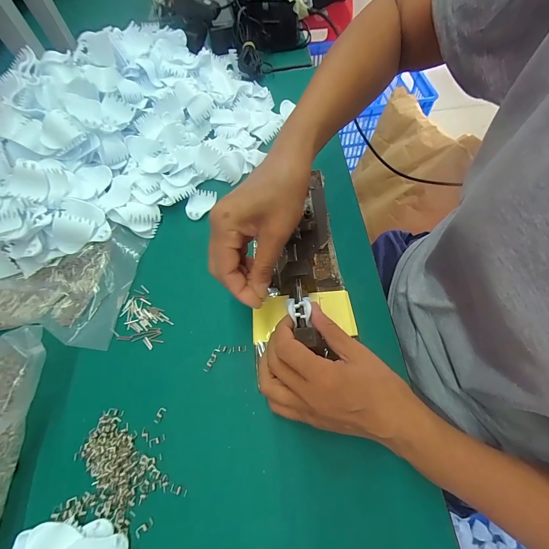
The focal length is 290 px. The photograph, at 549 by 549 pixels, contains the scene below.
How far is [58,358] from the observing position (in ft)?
1.022

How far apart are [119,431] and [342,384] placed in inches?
8.67

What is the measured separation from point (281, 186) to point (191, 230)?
0.643 ft

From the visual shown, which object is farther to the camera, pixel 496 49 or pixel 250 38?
pixel 250 38

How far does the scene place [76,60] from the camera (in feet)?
1.285

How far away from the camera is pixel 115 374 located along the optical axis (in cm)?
30.7

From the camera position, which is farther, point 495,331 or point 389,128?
point 389,128

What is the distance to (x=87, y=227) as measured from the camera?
1.161ft

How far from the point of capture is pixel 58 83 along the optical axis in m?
0.373

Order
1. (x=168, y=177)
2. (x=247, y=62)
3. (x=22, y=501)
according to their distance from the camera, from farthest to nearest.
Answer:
(x=247, y=62)
(x=168, y=177)
(x=22, y=501)

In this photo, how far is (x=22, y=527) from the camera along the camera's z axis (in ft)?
0.826

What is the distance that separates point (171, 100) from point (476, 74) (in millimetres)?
381

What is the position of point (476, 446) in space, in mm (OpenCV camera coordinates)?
(158, 134, 226)

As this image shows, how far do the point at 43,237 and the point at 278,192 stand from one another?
1.013 ft

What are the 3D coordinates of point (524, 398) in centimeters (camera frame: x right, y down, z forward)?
(18.4, 9.1, 21.3)

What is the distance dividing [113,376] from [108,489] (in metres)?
0.099

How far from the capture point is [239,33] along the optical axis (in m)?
0.498

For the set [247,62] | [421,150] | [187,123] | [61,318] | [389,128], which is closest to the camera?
[61,318]

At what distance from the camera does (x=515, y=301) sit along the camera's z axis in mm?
210

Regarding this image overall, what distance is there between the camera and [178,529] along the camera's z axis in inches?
9.77

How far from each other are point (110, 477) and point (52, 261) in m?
0.252

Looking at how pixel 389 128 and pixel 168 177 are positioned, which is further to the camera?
pixel 389 128

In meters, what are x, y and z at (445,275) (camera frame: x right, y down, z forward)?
(0.189, 0.001, 0.320)
